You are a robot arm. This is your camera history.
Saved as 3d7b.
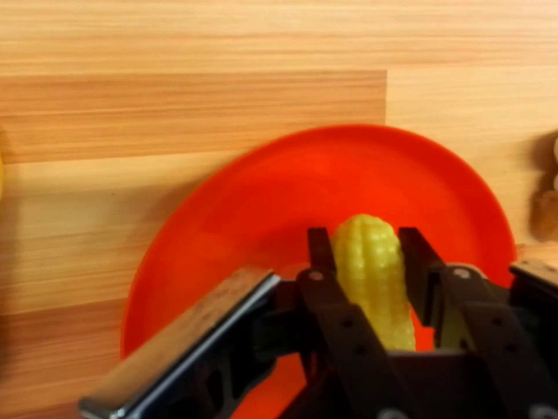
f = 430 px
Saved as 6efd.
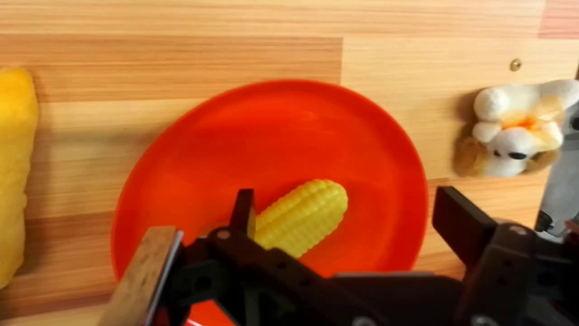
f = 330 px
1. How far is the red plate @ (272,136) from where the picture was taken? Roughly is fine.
196 mm.
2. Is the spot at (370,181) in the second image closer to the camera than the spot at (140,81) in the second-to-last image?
No.
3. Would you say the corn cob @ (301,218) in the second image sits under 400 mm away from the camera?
Yes.
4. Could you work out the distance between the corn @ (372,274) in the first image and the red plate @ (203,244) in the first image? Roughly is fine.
77 mm.
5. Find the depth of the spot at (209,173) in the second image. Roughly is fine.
194 mm.
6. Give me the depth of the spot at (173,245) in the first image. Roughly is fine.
189 mm.
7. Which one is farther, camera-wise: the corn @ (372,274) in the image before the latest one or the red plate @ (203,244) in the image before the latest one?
The red plate.
